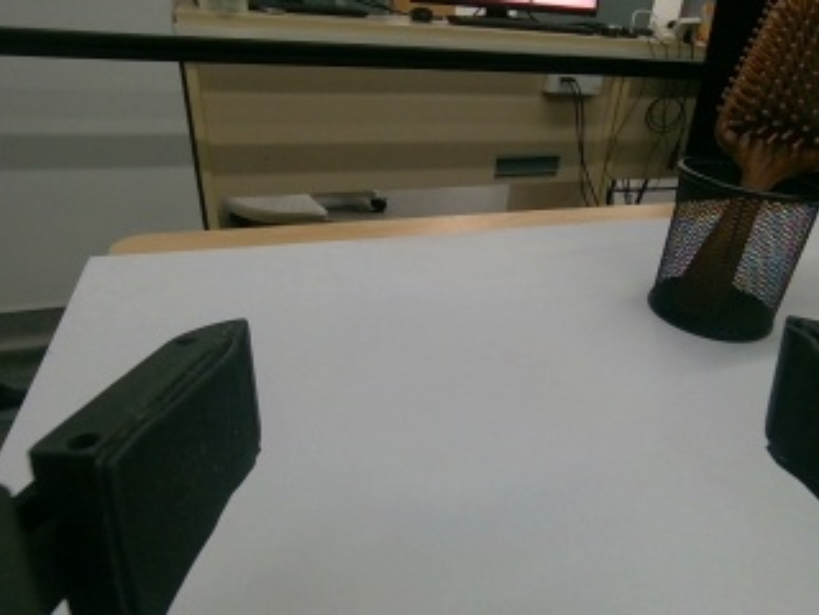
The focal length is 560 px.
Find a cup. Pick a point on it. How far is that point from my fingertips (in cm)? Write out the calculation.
Where the fingertips would meet: at (498, 344), depth ≈ 11.4 cm
Cup: at (738, 226), depth ≈ 32.6 cm
Forward = object depth − fingertip depth = 32.6 − 11.4 = 21.2 cm
Right of the fingertips ≈ 16.0 cm
Down from the fingertips ≈ -5.5 cm
Distance = √(forward² + right² + down²) = √(21.2² + 16.0² + (-5.5)²) = 27.1 cm
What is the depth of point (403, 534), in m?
0.212
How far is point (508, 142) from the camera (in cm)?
159.9
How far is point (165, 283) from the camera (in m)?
0.373
